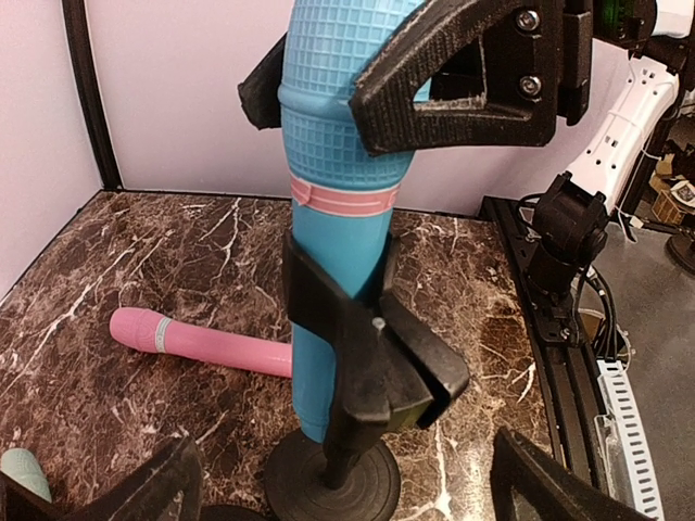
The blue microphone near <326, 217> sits 11.2 cm from the camera.
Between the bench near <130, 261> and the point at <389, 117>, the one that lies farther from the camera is the bench near <130, 261>.
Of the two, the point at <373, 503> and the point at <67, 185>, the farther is the point at <67, 185>.
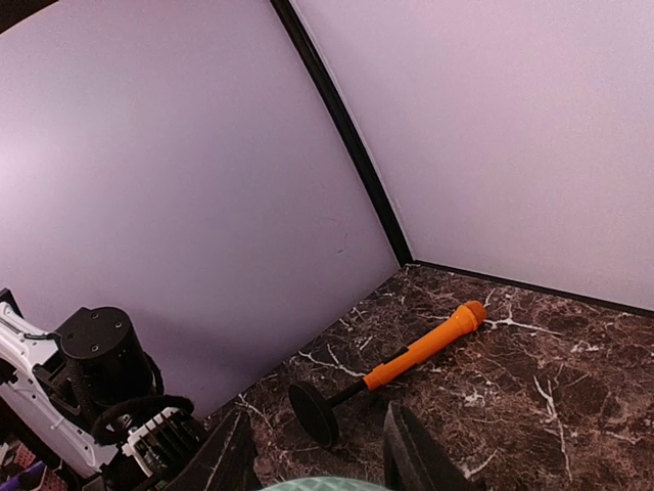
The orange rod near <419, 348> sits 52.1 cm from the camera.
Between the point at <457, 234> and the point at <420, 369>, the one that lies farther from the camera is the point at <457, 234>.
